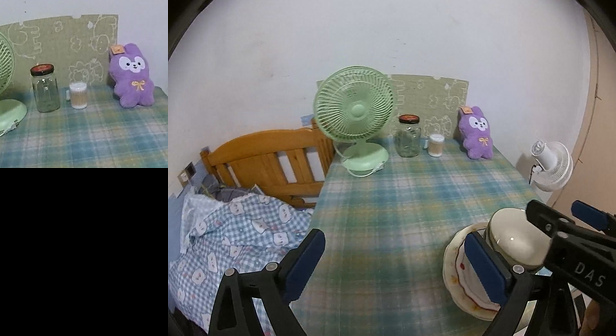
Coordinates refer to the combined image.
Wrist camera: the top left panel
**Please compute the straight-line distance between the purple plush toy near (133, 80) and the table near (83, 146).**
Roughly 266 mm.

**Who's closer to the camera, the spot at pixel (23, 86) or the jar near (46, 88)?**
Should be the jar near (46, 88).

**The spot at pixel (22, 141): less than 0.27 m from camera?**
No.

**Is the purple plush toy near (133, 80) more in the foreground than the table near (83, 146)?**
No.

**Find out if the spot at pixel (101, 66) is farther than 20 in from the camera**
Yes.

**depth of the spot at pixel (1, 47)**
Close to 434 mm.

